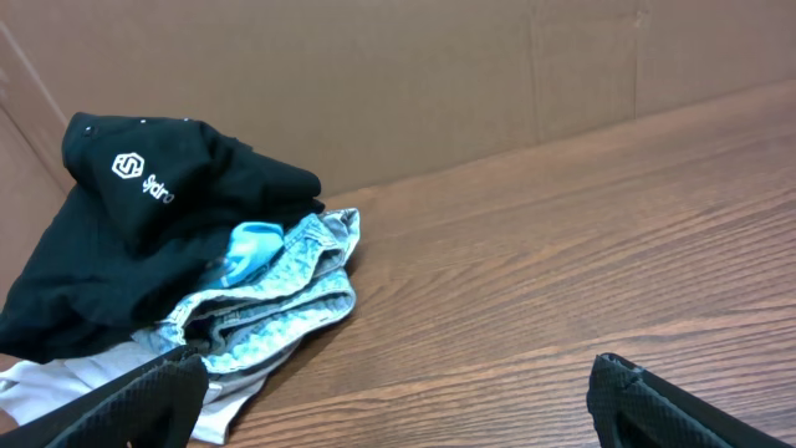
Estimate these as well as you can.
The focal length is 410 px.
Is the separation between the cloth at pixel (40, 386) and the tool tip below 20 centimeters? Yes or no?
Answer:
No.
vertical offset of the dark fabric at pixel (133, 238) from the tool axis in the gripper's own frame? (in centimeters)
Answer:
Down 7.0 centimeters.
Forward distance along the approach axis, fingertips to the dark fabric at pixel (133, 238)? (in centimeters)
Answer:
19.6 centimeters.
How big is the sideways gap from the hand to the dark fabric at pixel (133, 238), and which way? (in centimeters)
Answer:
Left 20.0 centimeters.
